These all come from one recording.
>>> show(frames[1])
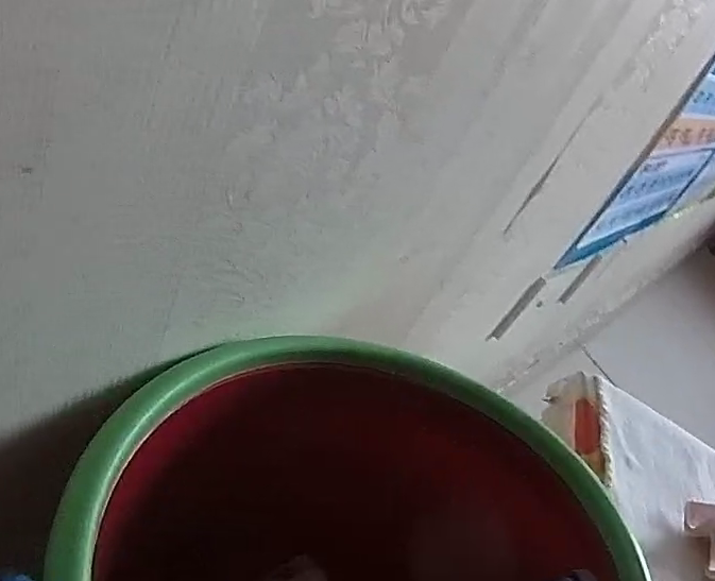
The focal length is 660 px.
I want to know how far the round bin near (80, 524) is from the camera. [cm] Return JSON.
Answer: {"estimate_cm": 17.9}
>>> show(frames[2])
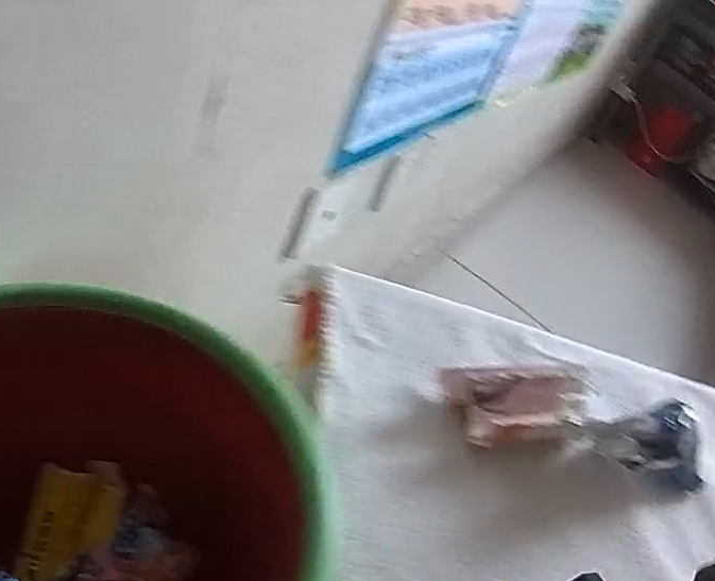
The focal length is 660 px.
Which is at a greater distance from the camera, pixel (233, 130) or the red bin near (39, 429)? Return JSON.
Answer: {"estimate": "pixel (233, 130)"}
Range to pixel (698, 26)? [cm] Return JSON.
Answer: {"estimate_cm": 212.1}
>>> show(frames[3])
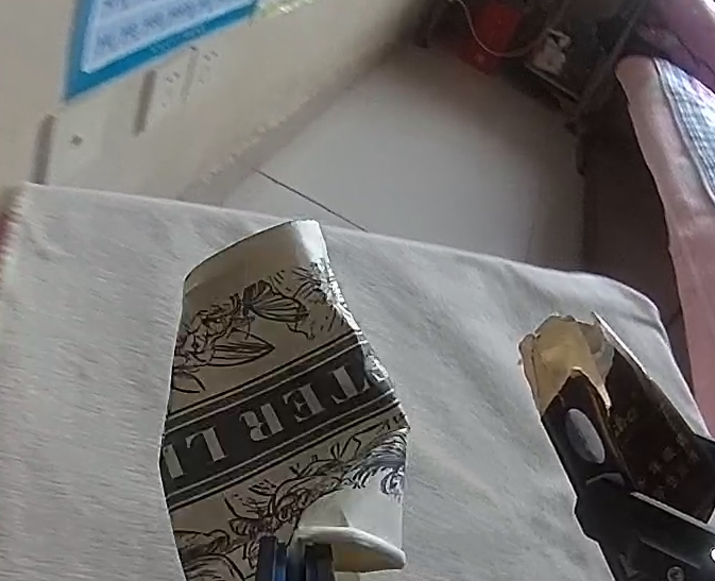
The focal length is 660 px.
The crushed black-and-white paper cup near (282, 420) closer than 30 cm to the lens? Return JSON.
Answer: {"estimate": true}
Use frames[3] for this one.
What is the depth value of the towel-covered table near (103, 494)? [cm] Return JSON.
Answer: {"estimate_cm": 25.7}
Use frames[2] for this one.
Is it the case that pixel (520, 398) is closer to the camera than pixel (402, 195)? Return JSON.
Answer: {"estimate": true}
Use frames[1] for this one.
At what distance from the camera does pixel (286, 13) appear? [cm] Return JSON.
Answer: {"estimate_cm": 15.8}
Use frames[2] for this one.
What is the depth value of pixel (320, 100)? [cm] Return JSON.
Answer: {"estimate_cm": 52.0}
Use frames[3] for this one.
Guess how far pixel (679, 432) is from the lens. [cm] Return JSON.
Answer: {"estimate_cm": 19.0}
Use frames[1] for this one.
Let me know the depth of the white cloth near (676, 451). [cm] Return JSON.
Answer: {"estimate_cm": 40.7}
